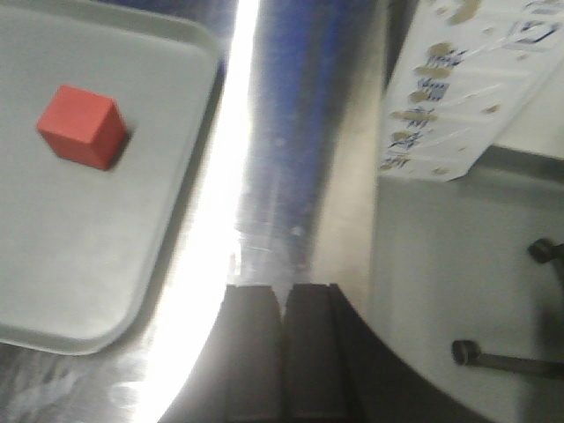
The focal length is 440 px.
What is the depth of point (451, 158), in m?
1.070
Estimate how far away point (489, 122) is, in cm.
95.1
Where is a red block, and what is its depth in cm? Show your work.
Pixel: (81, 123)
Edges: (43, 114), (124, 139)
Size in pixels = sqrt((124 - 43)^2 + (139 - 114)^2) = 85 px
Physical size ≈ 5.1 cm
Distance = focal length * physical size / size in pixels = 440 * 5.1 / 85 = 26.4 cm
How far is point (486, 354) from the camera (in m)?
1.022
